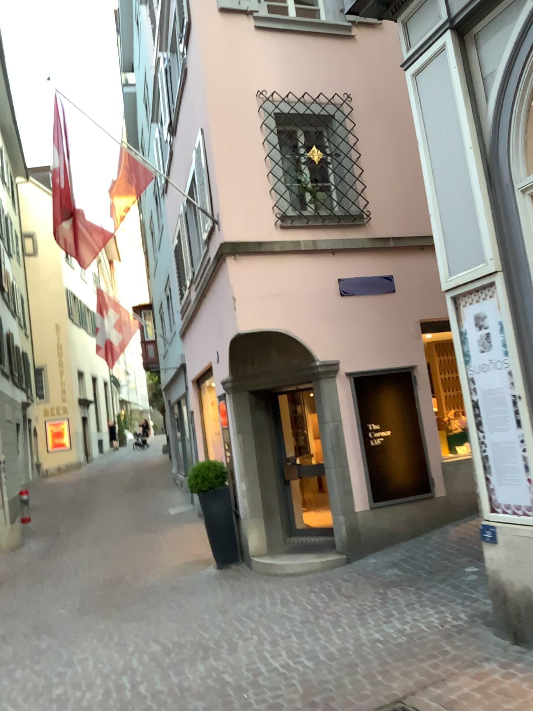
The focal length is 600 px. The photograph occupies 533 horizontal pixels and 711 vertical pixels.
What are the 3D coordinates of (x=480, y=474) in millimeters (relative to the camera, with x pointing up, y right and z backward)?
(-861, 1458, -4039)

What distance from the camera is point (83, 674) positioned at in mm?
4316

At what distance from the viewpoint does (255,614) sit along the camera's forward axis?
16.3 ft

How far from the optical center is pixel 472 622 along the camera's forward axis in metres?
4.14

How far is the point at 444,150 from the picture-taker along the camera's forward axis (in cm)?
413

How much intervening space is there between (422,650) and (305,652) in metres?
0.78

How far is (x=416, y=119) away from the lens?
173 inches

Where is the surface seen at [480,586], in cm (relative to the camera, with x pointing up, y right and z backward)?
(-190, 171, -475)

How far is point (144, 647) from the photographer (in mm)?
4617

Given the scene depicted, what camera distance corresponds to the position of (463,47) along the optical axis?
158 inches

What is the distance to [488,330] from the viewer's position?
12.8 ft

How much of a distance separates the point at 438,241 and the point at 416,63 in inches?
52.6

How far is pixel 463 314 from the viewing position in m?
4.09

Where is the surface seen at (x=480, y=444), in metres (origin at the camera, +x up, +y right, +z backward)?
(-0.65, 1.44, -4.00)
